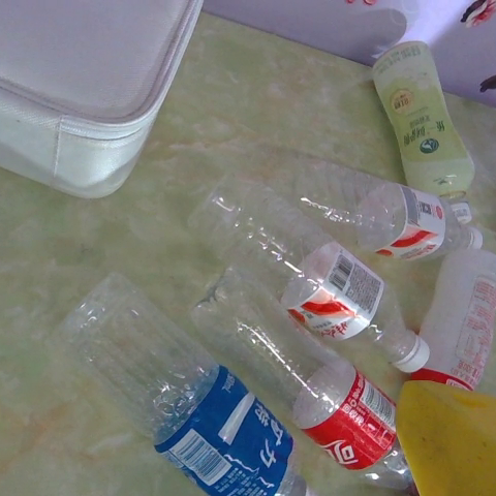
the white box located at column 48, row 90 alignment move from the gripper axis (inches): 3.5 to the left, 1.4 up
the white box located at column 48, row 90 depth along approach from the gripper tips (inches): 7.4
